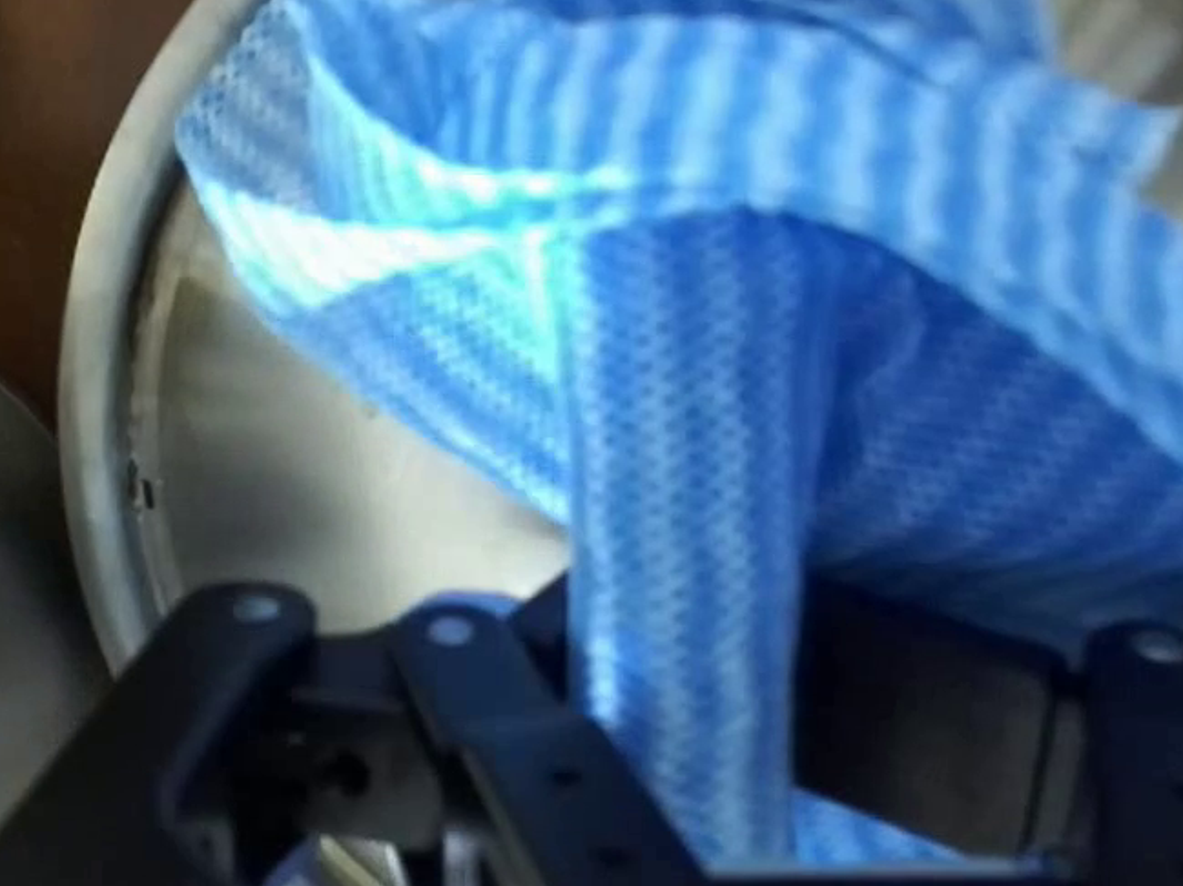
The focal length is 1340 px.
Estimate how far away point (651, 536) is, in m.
0.12
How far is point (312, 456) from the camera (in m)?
0.21
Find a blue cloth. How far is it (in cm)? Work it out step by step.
Location: (664, 174)
Edge pixels: (573, 573), (1136, 107)
Apparent size = sqrt((1136 - 573)^2 + (573 - 107)^2) = 731 px
Real size: about 6.9 cm
Depth = focal length * real size / apparent size = 1340 * 6.9 / 731 = 12.6 cm
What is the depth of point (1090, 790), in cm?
10.0
